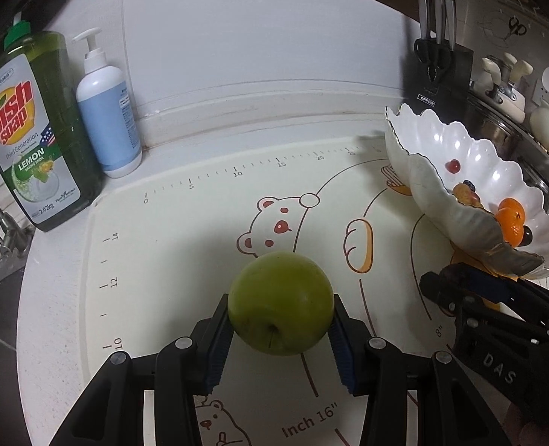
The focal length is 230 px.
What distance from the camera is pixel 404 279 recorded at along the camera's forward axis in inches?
6.06

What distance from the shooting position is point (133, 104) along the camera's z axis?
0.240 metres

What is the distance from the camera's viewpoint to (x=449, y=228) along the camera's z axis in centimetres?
15.1

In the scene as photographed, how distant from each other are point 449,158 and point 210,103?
14.23 inches

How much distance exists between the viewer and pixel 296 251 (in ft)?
0.559

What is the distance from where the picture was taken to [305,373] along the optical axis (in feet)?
0.362

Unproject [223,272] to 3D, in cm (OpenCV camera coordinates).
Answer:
(-3.5, 3.4, 15.6)

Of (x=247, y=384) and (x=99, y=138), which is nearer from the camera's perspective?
(x=247, y=384)

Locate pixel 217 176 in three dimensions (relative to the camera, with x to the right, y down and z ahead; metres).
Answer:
(-0.058, -0.048, 0.231)

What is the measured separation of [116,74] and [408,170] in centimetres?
30.0

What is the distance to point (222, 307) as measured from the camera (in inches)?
3.89

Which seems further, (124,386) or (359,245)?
(359,245)

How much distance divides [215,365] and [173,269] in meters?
0.100

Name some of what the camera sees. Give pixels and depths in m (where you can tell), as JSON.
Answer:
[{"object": "green apple", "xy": [280, 303], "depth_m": 0.084}, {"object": "mat", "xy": [192, 248], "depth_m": 0.169}, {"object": "dish soap bottle", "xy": [31, 135]}, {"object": "pump bottle", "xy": [107, 112], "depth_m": 0.175}]

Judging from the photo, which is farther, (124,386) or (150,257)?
(150,257)

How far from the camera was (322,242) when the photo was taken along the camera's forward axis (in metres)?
0.177

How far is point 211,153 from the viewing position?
265 mm

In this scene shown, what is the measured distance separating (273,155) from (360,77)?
0.279 metres
